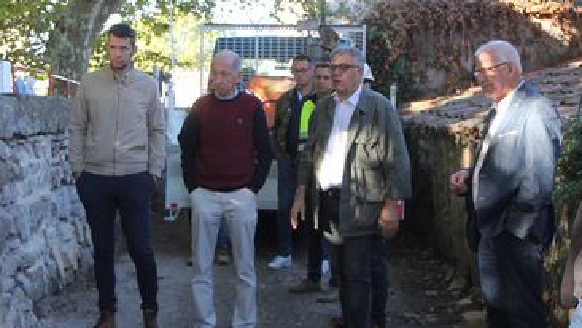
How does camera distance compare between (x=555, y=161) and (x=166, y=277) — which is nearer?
(x=555, y=161)

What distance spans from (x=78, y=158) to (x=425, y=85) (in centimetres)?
897

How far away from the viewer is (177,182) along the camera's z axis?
816 centimetres

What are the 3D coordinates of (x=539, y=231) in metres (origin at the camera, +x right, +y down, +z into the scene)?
(1.13, 0.31, 3.90)

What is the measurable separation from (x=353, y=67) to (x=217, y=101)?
98 centimetres

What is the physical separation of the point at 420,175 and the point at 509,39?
5578 millimetres

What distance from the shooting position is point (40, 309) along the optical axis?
5.74 meters

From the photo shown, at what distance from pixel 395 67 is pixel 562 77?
381 centimetres

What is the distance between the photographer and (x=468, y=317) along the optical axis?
5.67 metres

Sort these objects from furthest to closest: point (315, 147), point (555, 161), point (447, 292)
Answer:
point (447, 292) → point (315, 147) → point (555, 161)

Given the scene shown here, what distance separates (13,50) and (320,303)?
13.8 meters

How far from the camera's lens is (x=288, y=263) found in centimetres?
778

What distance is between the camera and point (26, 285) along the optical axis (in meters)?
5.59

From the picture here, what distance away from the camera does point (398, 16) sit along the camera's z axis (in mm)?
13381

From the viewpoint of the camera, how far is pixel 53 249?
6363mm

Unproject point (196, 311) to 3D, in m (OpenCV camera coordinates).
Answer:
(-0.64, 0.99, 5.64)

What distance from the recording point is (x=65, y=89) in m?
10.0

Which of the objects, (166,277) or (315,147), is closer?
(315,147)

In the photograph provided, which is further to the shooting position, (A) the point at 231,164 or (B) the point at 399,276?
(B) the point at 399,276

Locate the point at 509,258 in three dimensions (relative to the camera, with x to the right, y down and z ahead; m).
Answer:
(1.01, 0.44, 3.95)

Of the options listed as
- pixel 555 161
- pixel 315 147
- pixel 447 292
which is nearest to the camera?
pixel 555 161

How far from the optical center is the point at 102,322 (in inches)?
212

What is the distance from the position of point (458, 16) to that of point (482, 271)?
9.92 metres
